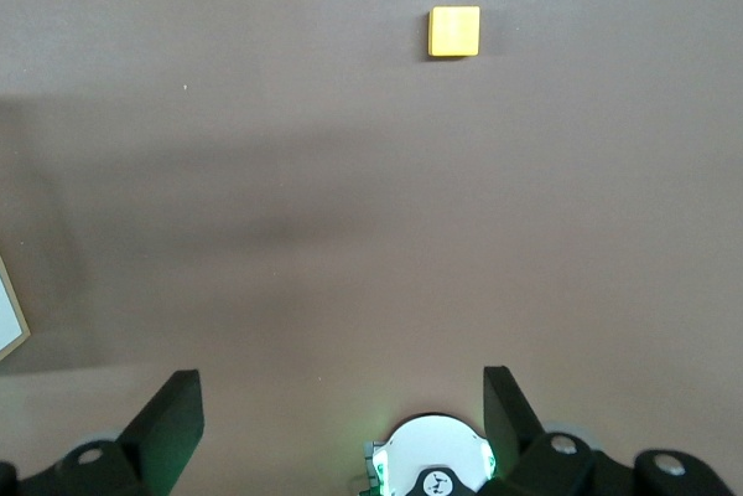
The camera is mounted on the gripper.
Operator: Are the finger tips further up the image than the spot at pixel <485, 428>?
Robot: Yes.
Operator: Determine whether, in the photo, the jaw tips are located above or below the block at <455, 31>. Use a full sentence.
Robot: The jaw tips appear below the block at <455, 31> in the photo.
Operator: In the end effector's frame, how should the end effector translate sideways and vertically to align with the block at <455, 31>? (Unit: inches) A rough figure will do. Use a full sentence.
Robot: In the gripper's frame, pointing the fingers straight at the block at <455, 31> calls for a shift of 4in to the right and 8in up.
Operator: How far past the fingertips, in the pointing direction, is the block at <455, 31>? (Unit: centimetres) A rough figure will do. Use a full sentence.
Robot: The axial distance from the jaws to the block at <455, 31> is 38cm.
